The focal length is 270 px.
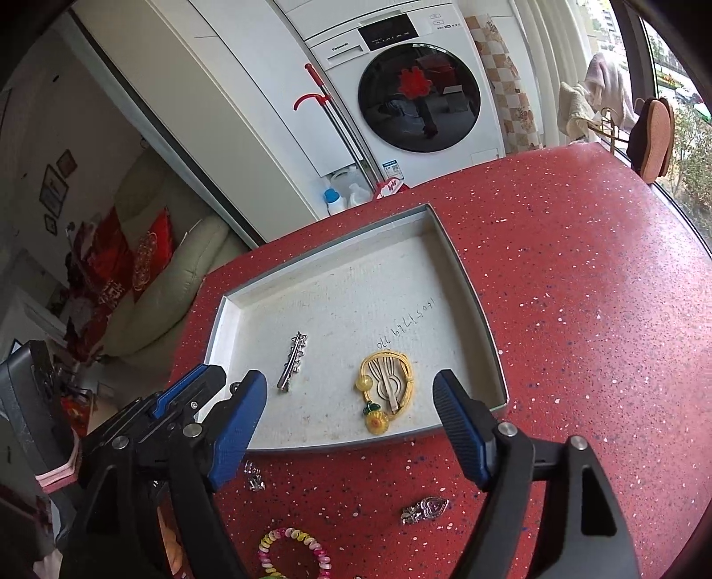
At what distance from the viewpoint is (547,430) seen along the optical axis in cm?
13.5

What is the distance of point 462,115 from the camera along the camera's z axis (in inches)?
33.89

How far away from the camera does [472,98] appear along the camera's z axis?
0.792 metres

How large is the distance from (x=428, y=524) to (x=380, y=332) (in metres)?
0.167

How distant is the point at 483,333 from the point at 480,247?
0.362 feet

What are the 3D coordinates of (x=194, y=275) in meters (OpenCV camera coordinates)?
(-0.527, -0.098, 0.826)

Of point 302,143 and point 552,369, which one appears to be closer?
point 552,369

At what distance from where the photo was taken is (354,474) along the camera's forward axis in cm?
18.2

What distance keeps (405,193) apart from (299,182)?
730 millimetres

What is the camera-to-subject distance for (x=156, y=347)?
3.510 ft

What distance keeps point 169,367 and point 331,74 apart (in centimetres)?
152.8

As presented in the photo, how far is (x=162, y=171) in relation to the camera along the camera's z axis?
43.70 inches

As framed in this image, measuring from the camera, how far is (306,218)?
3.363 ft

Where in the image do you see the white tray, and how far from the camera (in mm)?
(356, 290), 287 mm

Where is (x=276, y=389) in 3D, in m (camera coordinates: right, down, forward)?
(-0.073, 0.086, 0.261)

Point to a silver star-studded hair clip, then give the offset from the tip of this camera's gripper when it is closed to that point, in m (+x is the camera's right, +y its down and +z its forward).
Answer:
[292,368], offset (-0.057, 0.026, 0.133)

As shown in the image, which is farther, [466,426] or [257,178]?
[257,178]

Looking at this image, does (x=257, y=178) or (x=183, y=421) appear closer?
(x=183, y=421)

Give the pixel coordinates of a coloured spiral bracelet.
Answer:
(294, 552)

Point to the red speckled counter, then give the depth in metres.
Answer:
[579,312], 0.163 metres

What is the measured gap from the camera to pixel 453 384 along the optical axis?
95 mm

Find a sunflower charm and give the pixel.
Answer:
(378,423)
